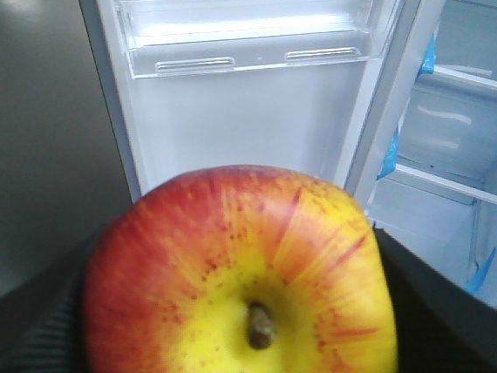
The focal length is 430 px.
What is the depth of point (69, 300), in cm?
8.3
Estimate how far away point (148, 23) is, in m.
0.466
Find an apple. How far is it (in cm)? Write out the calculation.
Location: (241, 268)
Endpoints: (87, 269), (382, 269)
Size in the image = 382 - 87 = 295 px
True size ≈ 6.2 cm
Distance = focal length × true size / size in the image = 430 × 6.2 / 295 = 9.0 cm
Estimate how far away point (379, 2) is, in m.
0.477
